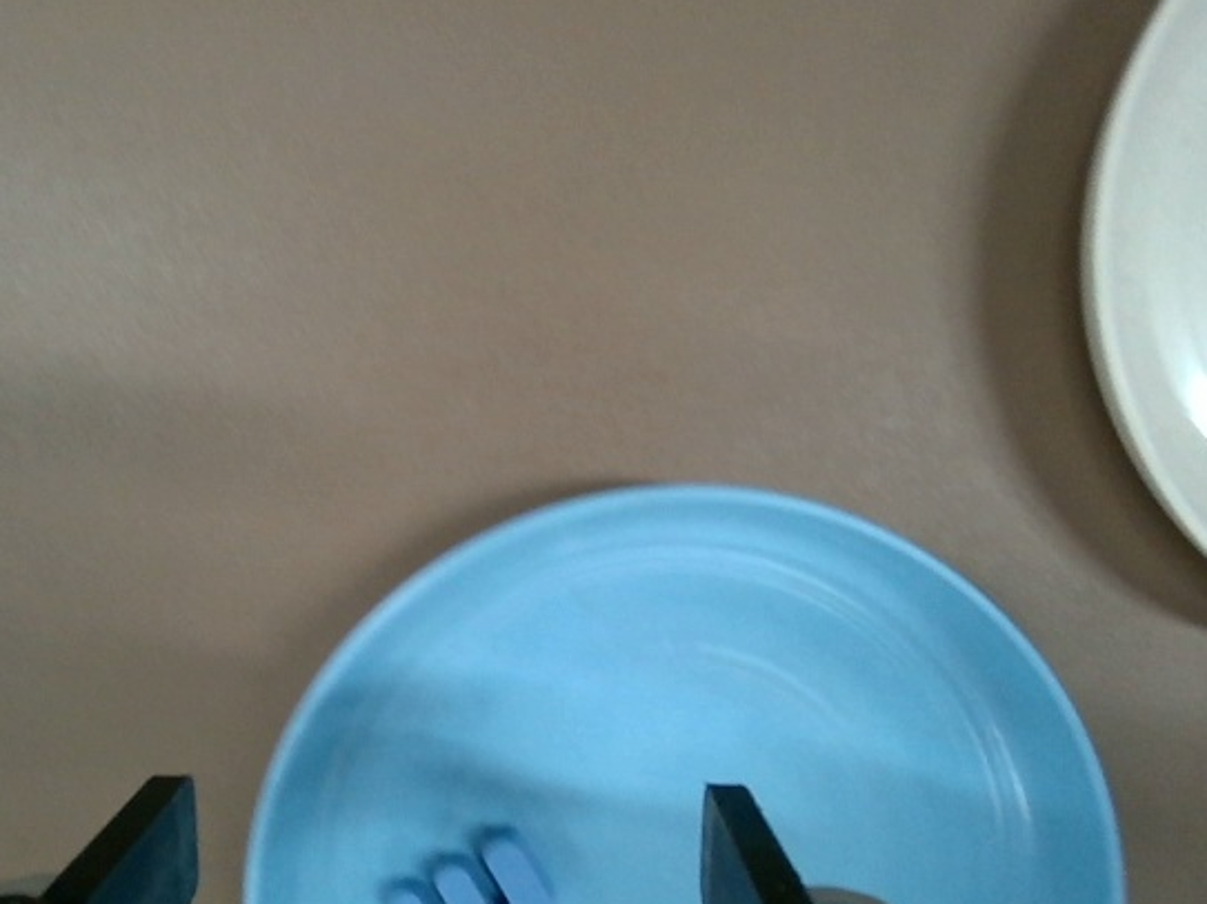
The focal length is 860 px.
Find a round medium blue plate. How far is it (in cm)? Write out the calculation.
Location: (623, 649)
Edge pixels: (262, 800), (1070, 705)
Size in pixels = √((1070 − 262)² + (800 − 705)²) = 814 px
Actual size ≈ 18.0 cm
Distance = focal length × actual size ÷ size in pixels = 860 × 18.0 ÷ 814 = 19.0 cm
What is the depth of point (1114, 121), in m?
0.186
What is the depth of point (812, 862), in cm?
21.0
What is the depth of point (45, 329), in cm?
20.8
